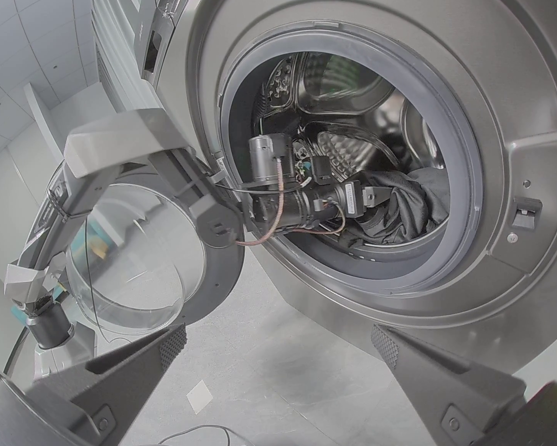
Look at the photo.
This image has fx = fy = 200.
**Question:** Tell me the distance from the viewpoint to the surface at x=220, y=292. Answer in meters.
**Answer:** 0.42 m

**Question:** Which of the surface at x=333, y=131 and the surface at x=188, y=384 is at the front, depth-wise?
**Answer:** the surface at x=333, y=131

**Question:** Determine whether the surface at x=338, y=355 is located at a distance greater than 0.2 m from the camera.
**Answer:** yes

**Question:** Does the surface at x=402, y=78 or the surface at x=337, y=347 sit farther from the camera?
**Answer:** the surface at x=337, y=347

